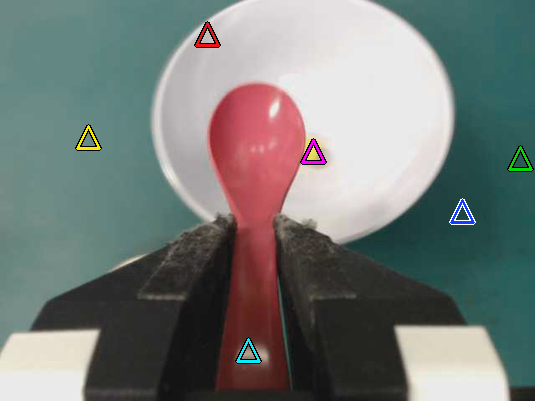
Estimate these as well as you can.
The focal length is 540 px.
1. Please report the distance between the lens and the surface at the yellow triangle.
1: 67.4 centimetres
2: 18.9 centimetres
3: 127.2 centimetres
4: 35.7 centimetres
4
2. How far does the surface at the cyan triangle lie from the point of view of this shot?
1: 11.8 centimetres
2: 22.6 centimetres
1
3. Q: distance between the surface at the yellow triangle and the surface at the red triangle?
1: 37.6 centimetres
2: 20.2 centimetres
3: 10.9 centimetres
3
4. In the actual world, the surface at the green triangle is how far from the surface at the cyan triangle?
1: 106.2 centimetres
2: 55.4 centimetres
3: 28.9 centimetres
3
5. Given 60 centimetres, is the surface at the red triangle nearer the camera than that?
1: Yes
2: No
1
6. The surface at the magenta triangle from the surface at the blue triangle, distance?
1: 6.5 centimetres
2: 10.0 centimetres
2
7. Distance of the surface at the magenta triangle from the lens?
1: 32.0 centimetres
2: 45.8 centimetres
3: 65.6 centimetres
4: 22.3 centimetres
1
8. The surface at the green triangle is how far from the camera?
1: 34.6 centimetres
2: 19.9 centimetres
1
